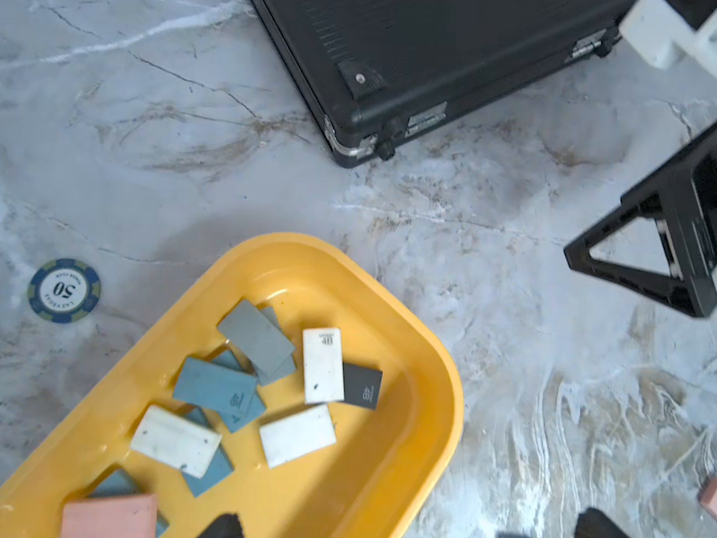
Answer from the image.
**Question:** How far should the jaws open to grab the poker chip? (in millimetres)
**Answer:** 42mm

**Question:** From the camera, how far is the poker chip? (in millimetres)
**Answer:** That's 270mm.

